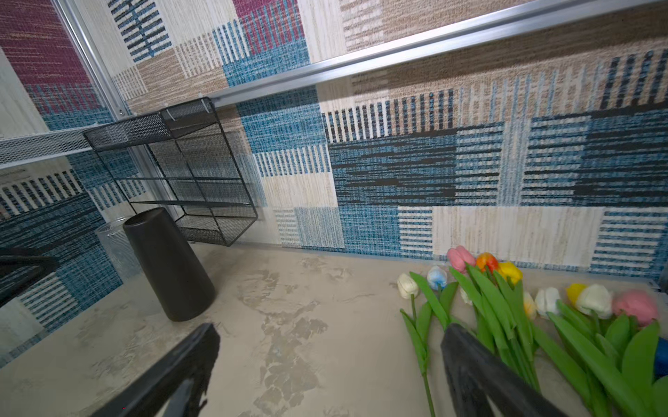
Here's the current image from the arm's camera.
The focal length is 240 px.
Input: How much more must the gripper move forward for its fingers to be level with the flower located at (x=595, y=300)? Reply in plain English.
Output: The forward offset of the flower located at (x=595, y=300) from the gripper's fingertips along the tool axis is 15.4 cm.
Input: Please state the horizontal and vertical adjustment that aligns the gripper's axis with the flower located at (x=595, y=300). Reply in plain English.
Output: Aligning the claw with the flower located at (x=595, y=300) in the gripper's frame takes 34.4 cm to the right and 15.1 cm down.
